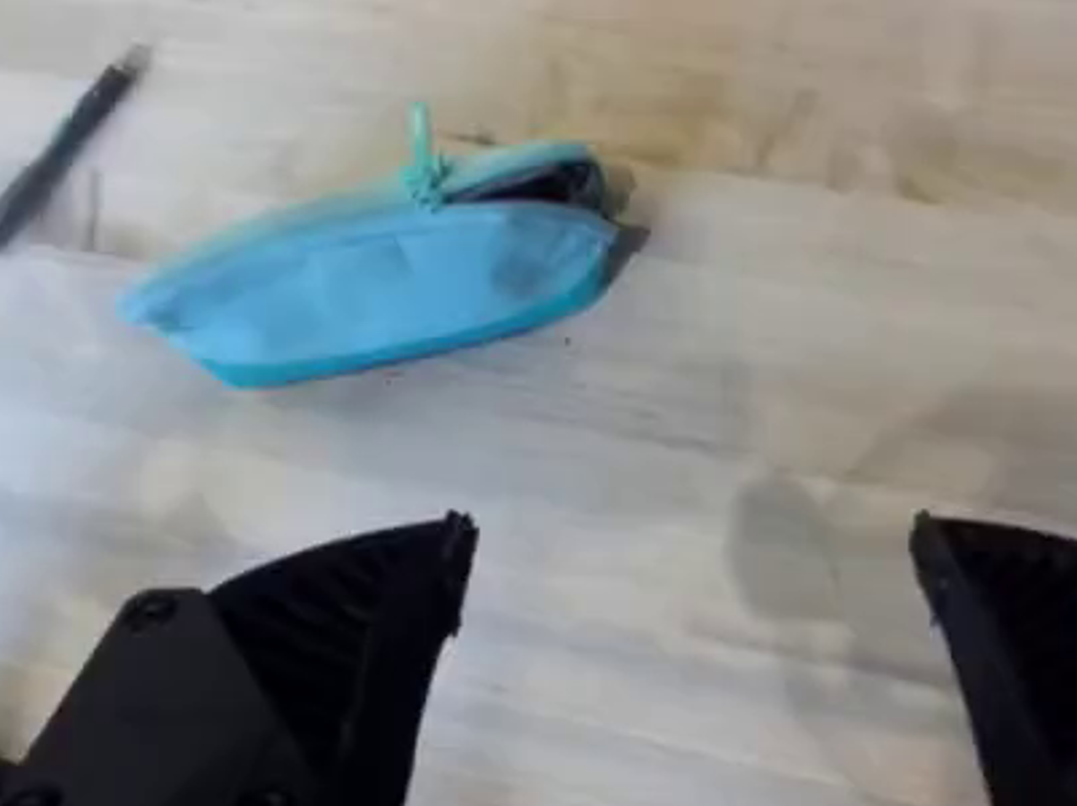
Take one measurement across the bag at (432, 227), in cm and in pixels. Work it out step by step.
True size ≈ 22.5 cm
Edges: (123, 305), (603, 185)
Size in the image = √((603 − 123)² + (305 − 185)²) = 495 px
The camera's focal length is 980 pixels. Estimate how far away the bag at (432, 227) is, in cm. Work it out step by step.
Distance from the camera = focal length × true size ÷ size in the image = 980 × 22.5 ÷ 495 = 44.5 cm
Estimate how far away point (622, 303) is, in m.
0.50
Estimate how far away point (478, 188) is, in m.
0.41
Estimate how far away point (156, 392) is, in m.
0.54
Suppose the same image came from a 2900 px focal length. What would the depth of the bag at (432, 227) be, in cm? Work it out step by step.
Distance from the camera = focal length × true size ÷ size in the image = 2900 × 22.5 ÷ 495 = 131.8 cm
